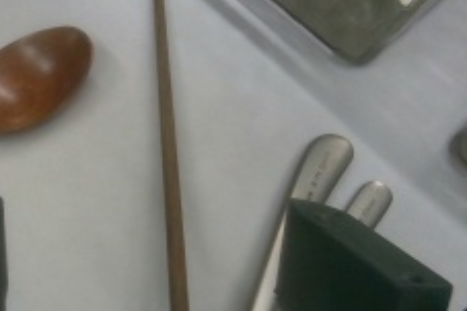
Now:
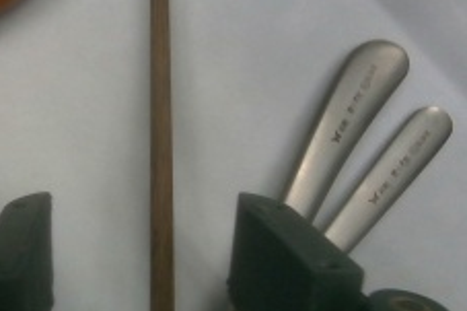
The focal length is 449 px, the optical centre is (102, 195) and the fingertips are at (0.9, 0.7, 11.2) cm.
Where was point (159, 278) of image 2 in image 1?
out of view
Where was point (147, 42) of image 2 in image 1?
[157, 138]
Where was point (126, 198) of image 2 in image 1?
[146, 257]
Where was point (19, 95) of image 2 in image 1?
[59, 179]
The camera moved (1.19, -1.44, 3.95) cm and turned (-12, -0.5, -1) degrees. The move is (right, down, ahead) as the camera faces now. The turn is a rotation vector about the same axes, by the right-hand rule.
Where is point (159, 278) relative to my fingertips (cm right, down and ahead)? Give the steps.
Same point in image 1: out of view, so can't triangulate
Estimated depth ≈ 13.9 cm
Right of the camera = (x − centre x) × depth / focal length = (159 − 102) × 13.9 / 449 = 1.8 cm
Down from the camera = (y − centre y) × depth / focal length = (278 − 195) × 13.9 / 449 = 2.6 cm
Offset = (right, down, depth) − fingertips = (1.8, 2.6, 13.9) − (0.9, 0.7, 11.2) = (0.9, 1.9, 2.7) cm
Would the fingertips close on that exact spot? no
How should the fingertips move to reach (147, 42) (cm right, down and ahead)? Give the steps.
Same point in image 1: (157, 138)
Lens distortion: small
Corrected for the turn = (157, 138) rotated by (12, 0.5, 1) degrees = (166, 39)
Shift in x = 166 − 147 = 19 px
Pixels from centre = 166 − 102 = 64 px
Depth = (focal length × move right − pixels from centre × move ahead) / shift = (449 × 1.19 − 64 × 3.95) / 19 = (534.31 − 252.8) / 19 = 281.51 / 19 = 14.8 cm
Right of the camera = (x − centre x) × depth / focal length = (147 − 102) × 14.8 / 449 = 1.5 cm
Down from the camera = (y − centre y) × depth / focal length = (42 − 195) × 14.8 / 449 = -5.0 cm
Offset = (right, down, depth) − fingertips = (1.5, -5.0, 14.8) − (0.9, 0.7, 11.2) = (0.6, -5.7, 3.6) cm
Would the fingertips close on that exact spot? no
